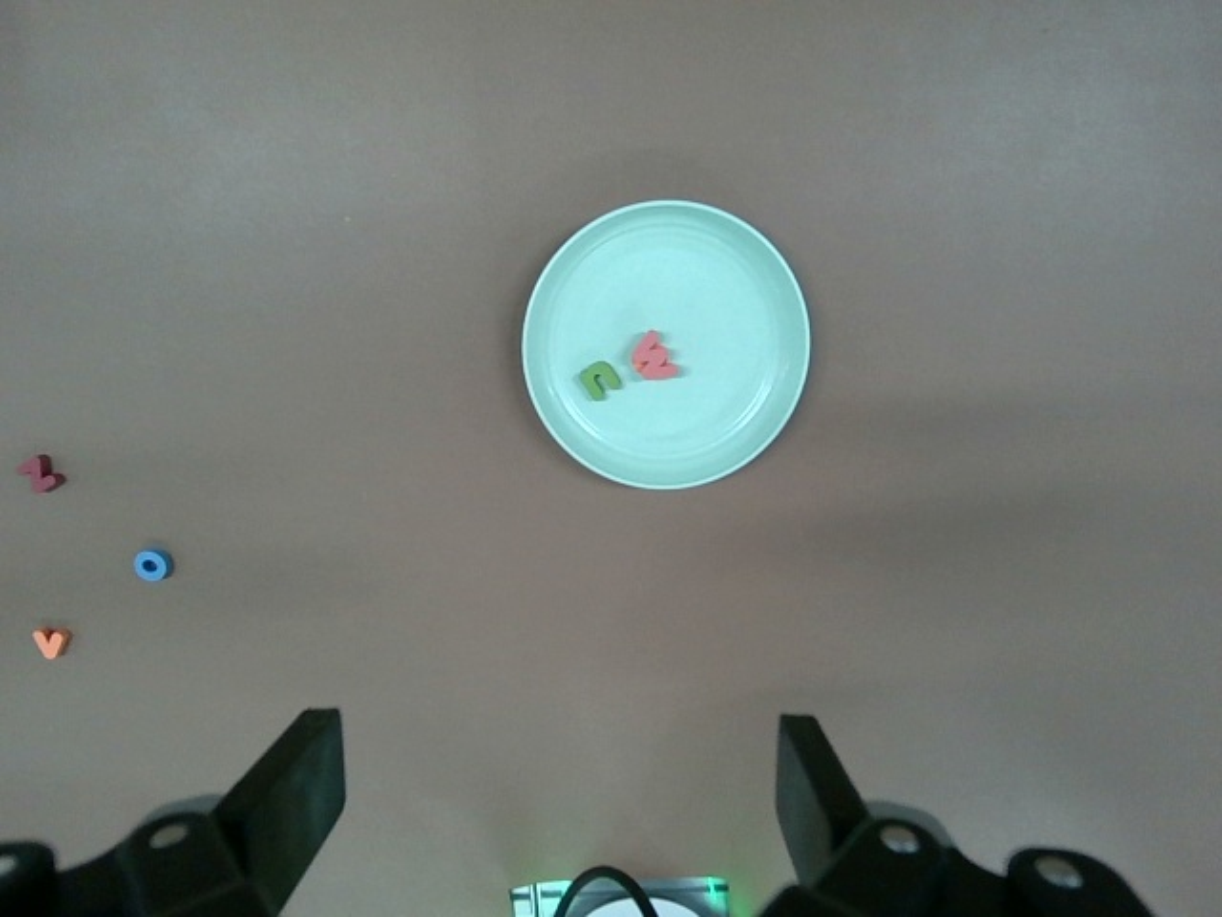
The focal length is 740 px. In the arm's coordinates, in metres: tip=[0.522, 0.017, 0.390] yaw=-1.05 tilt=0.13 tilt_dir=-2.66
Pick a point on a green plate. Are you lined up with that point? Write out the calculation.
Green plate: pixel (709, 270)
Where the gripper would land: (597, 413)
Gap right in the image ~ 0.078 m
Gap up in the image ~ 0.100 m
Image right, in the arm's axes = (cos(yaw), sin(yaw)) = (cos(-1.05), sin(-1.05)) = (0.498, -0.867)
Image up, in the arm's axes = (-sin(yaw), cos(yaw)) = (0.867, 0.498)
Move = gap right * image right + gap up * image up = 0.078 * (0.498, -0.867) + 0.100 * (0.867, 0.498) = (0.126, -0.018) m
Goal = tip + move = (0.522, 0.017) + (0.126, -0.018) = (0.648, -0.001) m
Distance to move = sqrt(0.126**2 + (-0.018)**2) = 0.127 m
Lined up (within 0.02 m)? 0.127 >= 0.02, so no
